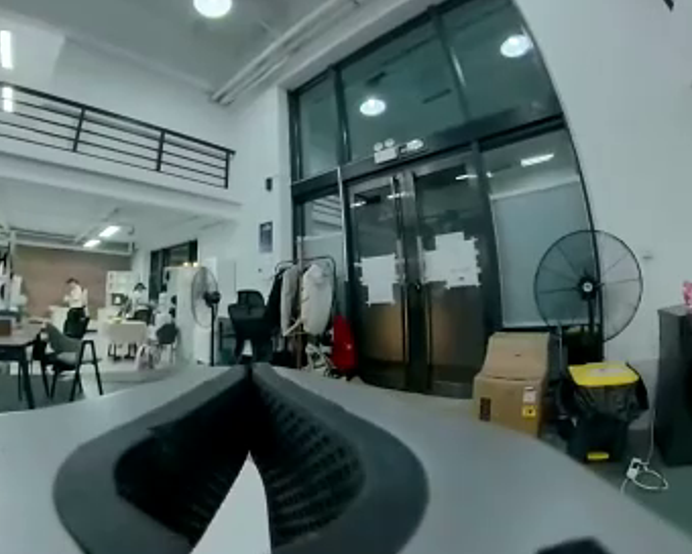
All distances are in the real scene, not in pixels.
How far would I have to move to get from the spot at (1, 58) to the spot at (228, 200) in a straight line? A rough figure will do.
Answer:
around 5.0 metres
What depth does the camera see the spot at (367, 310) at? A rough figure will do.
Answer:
around 4.2 metres
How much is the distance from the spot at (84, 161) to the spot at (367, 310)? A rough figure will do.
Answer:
around 4.4 metres
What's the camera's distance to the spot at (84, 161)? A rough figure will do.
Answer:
around 3.0 metres
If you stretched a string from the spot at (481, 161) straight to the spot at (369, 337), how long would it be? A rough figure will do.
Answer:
around 2.5 metres
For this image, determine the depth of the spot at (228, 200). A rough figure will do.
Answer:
around 5.1 metres
